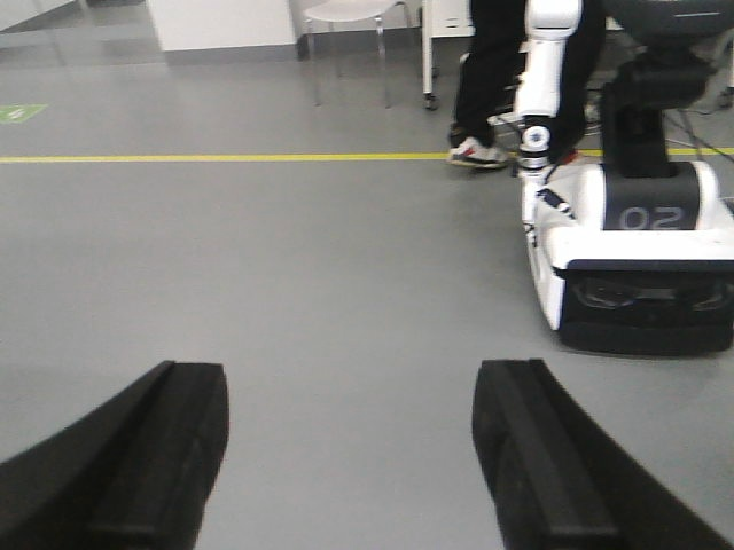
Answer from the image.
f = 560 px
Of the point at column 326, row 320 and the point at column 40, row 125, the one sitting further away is the point at column 40, row 125.
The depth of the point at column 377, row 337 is 158 centimeters.
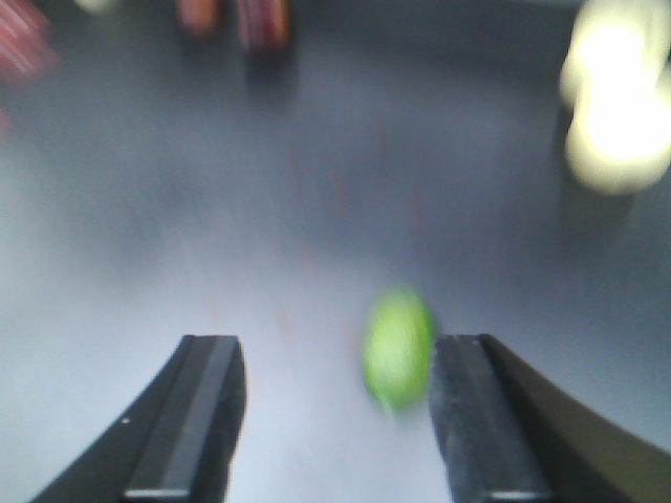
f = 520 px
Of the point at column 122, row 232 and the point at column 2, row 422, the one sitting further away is the point at column 122, row 232.
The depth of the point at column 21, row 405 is 40 centimeters.
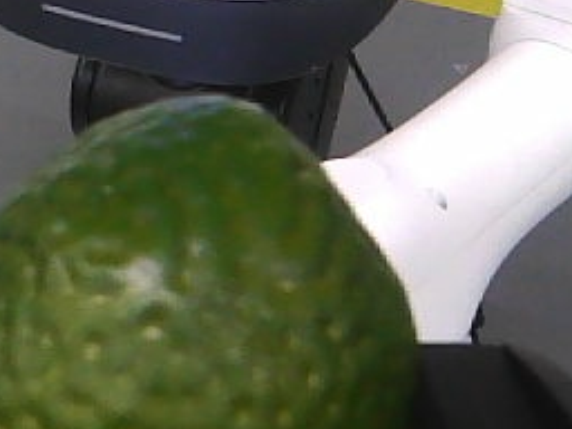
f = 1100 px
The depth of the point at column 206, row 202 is 11 centimeters.
